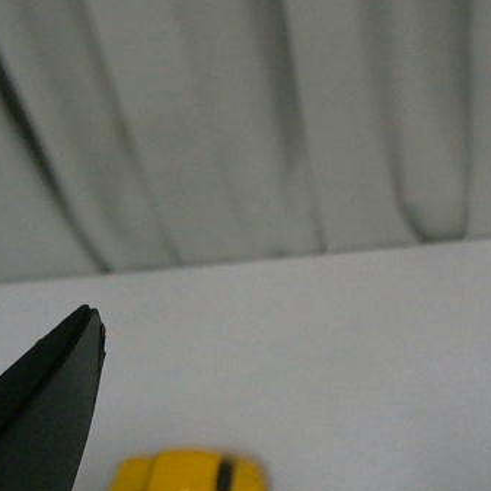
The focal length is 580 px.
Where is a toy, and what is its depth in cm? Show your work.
Pixel: (188, 488)
Edges: (111, 485), (267, 485)
Size in pixels = 267 − 111 = 156 px
Physical size ≈ 9.9 cm
Depth = focal length × physical size ÷ size in pixels = 580 × 9.9 ÷ 156 = 36.8 cm
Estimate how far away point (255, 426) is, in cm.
41.2
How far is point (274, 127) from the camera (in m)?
0.463
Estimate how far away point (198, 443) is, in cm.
41.0
